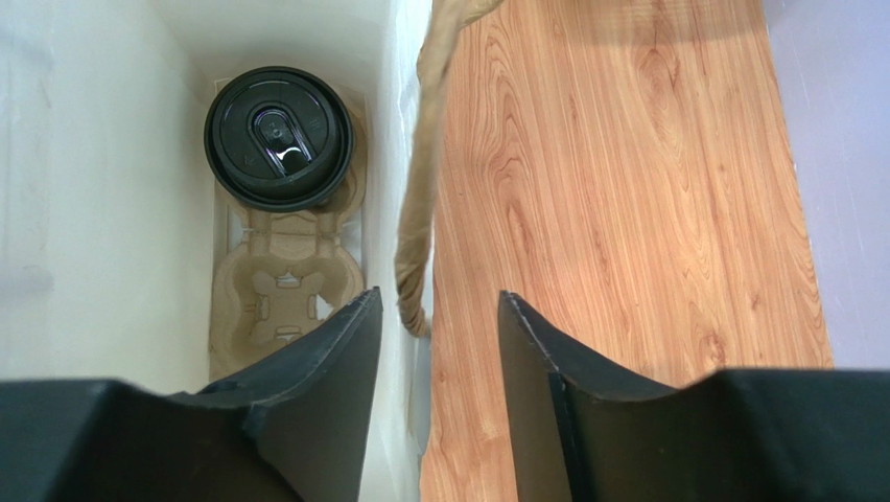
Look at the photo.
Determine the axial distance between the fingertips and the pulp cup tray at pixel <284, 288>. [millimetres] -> Approx. 113 millimetres
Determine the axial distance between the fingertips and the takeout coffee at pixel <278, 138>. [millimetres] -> Approx. 135 millimetres
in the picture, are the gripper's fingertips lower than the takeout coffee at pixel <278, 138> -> Yes
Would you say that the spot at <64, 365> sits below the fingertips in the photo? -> Yes
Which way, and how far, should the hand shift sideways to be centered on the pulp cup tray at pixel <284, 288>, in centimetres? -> 11.8 centimetres to the left
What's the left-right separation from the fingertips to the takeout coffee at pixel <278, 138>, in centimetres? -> 9.4 centimetres to the left
